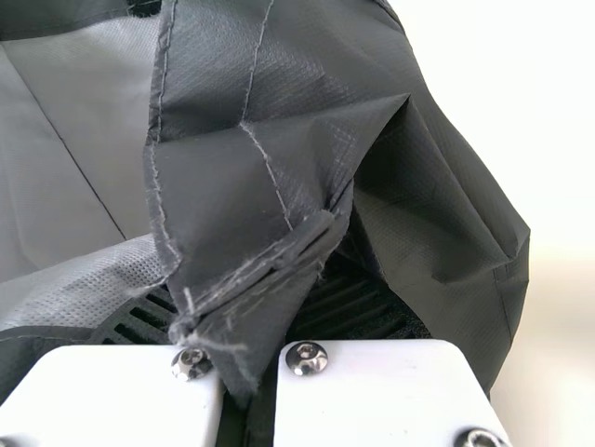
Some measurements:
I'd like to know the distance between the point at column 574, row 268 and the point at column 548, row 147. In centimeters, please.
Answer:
roughly 12.1 centimeters
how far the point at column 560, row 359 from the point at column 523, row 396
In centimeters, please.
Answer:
About 4.5 centimeters apart.
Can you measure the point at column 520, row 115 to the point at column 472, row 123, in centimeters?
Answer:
About 4.8 centimeters, straight-line.
